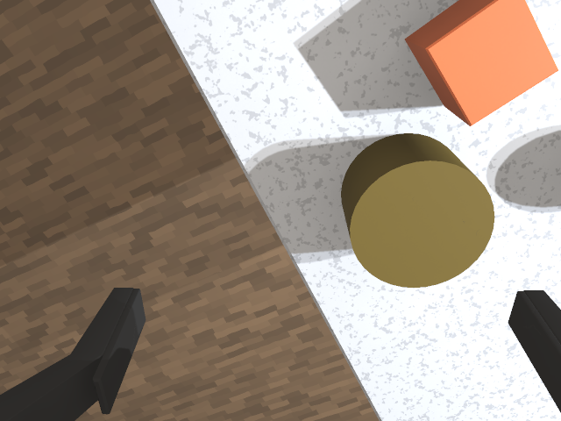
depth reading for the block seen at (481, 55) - 16 cm.
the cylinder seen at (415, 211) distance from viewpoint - 19 cm.
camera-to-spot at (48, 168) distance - 95 cm.
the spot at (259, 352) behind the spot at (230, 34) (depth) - 95 cm.
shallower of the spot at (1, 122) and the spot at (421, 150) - The spot at (421, 150).
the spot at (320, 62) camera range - 20 cm.
